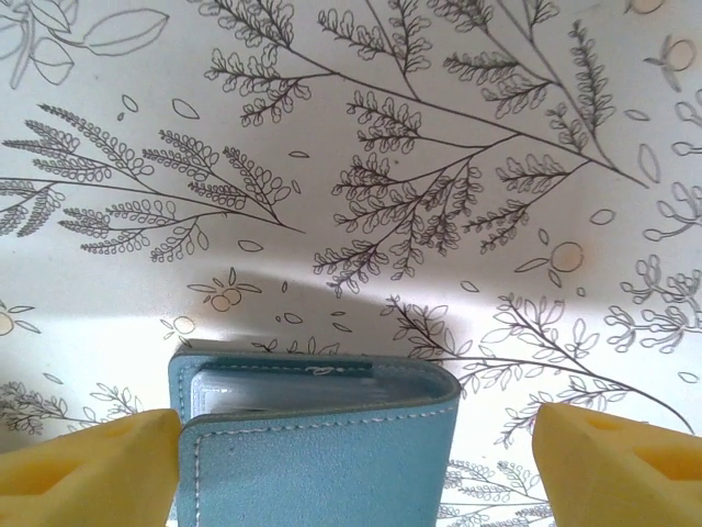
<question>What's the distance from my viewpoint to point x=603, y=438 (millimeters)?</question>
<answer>roughly 73 mm</answer>
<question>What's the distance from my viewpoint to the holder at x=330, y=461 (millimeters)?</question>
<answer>roughly 98 mm</answer>
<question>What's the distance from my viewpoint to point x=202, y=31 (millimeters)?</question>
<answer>roughly 98 mm</answer>
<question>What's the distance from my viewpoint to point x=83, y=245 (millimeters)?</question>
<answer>roughly 113 mm</answer>
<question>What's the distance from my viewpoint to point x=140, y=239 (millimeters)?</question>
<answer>roughly 113 mm</answer>
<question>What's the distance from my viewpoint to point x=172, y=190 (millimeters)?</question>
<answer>roughly 109 mm</answer>
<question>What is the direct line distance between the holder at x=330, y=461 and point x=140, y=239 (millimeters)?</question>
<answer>roughly 74 mm</answer>
